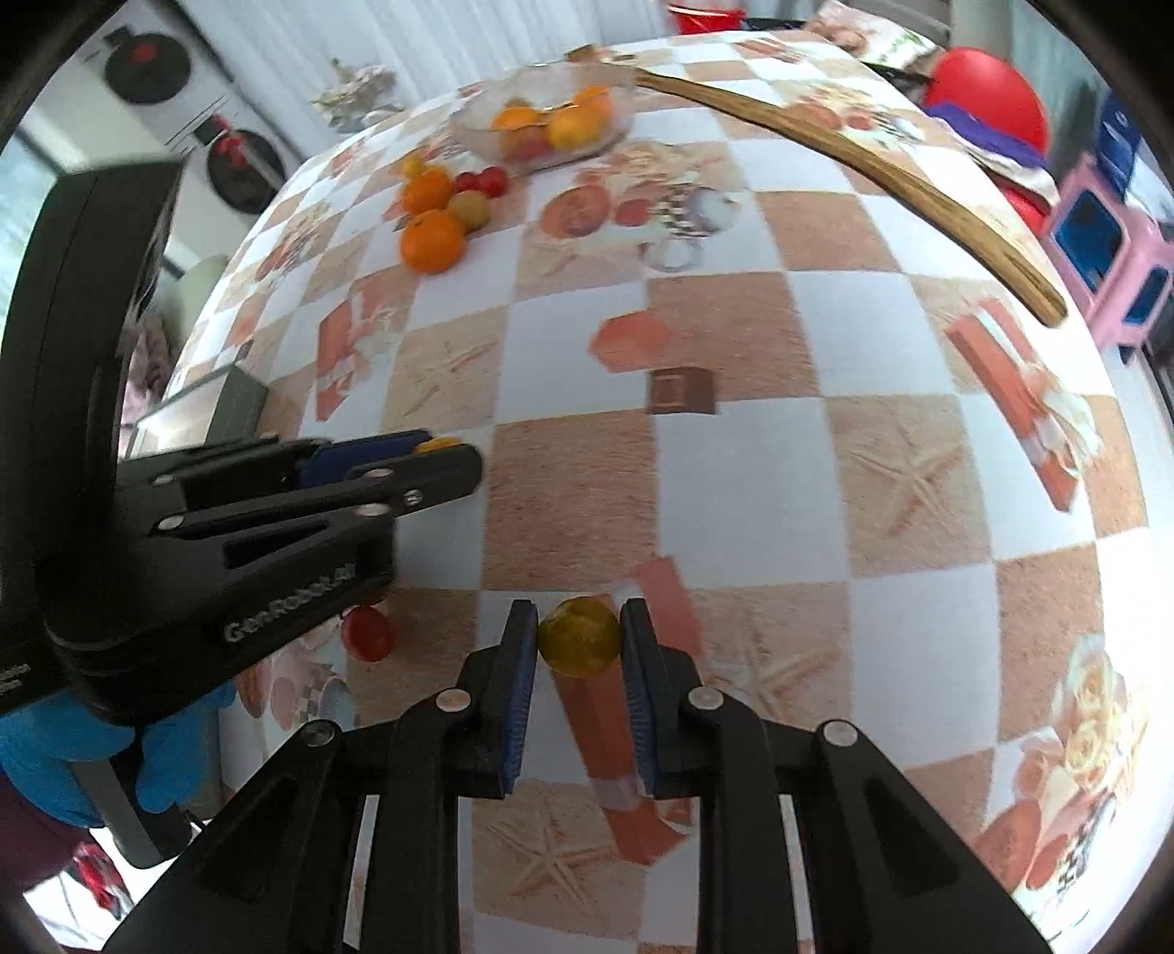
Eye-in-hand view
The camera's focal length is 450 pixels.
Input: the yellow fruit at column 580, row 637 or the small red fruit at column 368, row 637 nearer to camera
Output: the yellow fruit
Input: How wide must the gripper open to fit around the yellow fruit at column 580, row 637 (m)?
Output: 0.022 m
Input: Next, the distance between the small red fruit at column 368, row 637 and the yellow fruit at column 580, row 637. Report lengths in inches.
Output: 3.5 in
